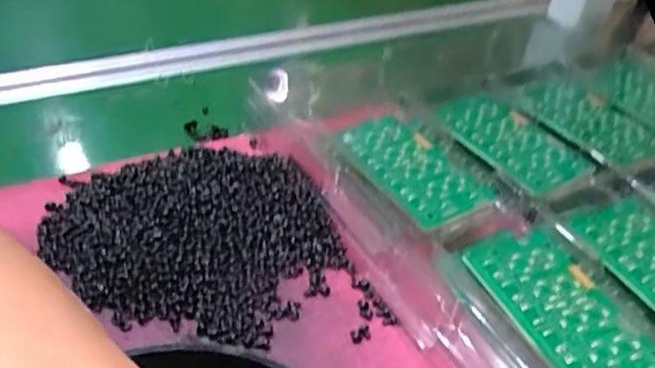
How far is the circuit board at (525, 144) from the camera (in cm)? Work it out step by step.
Opposite edges: (448, 100), (564, 185)
Physical span ≈ 8.7 cm
Span in pixels = √((564 - 448)² + (185 - 100)²) = 144 px
Focal length ≈ 660 px
Distance from the camera = focal length × physical span / span in pixels = 660 × 8.7 / 144 = 39.9 cm
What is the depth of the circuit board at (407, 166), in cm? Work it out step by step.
Opposite edges: (361, 123), (463, 214)
Physical span ≈ 7.5 cm
Span in pixels = √((463 - 361)² + (214 - 123)²) = 137 px
Distance from the camera = focal length × physical span / span in pixels = 660 × 7.5 / 137 = 36.1 cm
